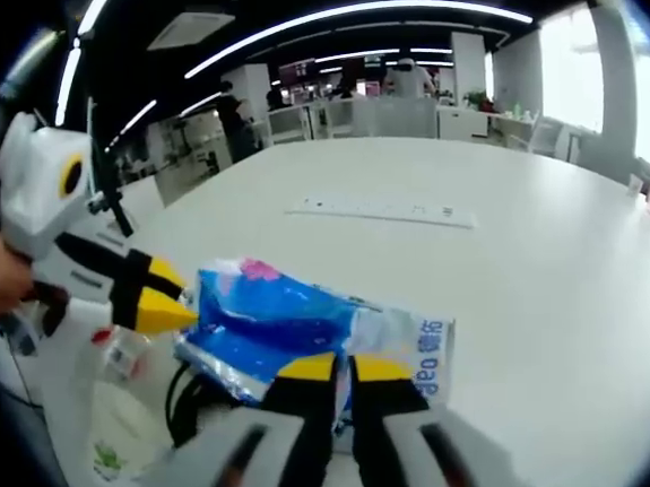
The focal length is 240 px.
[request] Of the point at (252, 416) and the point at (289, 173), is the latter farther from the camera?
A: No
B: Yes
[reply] B
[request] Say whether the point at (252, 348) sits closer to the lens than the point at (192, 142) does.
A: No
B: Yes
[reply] B
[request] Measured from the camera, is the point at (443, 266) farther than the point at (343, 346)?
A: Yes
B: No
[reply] A
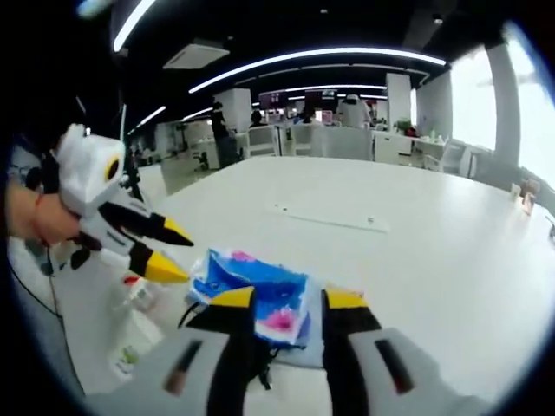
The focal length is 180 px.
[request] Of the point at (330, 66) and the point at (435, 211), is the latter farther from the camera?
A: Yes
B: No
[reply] B
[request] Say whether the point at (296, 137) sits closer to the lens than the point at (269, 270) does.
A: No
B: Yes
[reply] A
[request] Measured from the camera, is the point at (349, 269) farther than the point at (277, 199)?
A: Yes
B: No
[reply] B
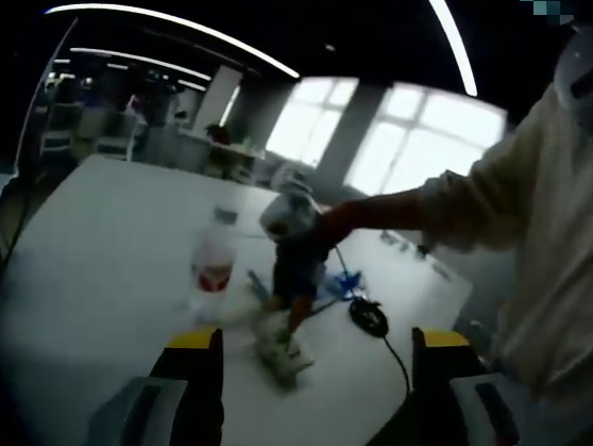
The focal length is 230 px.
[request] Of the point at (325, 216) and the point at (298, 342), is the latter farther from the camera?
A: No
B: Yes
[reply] A
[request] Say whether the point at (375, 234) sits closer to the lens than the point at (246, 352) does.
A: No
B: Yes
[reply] A
